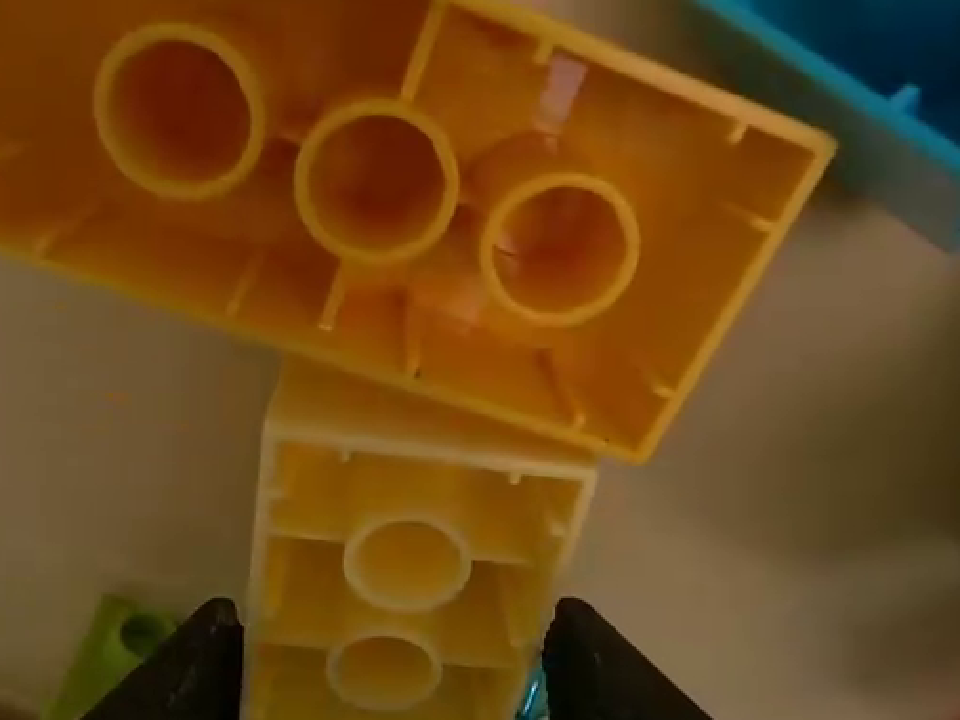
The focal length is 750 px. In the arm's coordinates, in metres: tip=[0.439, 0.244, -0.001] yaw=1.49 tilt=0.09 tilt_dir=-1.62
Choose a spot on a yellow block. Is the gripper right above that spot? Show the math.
Yellow block: pixel (403, 614)
Spot straight below the gripper: (392, 640)
Error right in the picture ≈ 0.002 m
Error up in the picture ≈ 0.012 m
Picture right, in the arm's axes = (cos(yaw), sin(yaw)) = (cos(1.49), sin(1.49)) = (0.081, 0.997)
Picture up, in the arm's axes = (-sin(yaw), cos(yaw)) = (-0.997, 0.081)
Move = error right × picture right + error up × picture up = 0.002 × (0.081, 0.997) + 0.012 × (-0.997, 0.081) = (-0.012, 0.003) m
Target = tip + move = (0.439, 0.244) + (-0.012, 0.003) = (0.427, 0.247) m
Length of the move = √((-0.012)² + 0.003²) = 0.012 m
Lined up (within 0.02 m)? 0.012 < 0.02, so yes
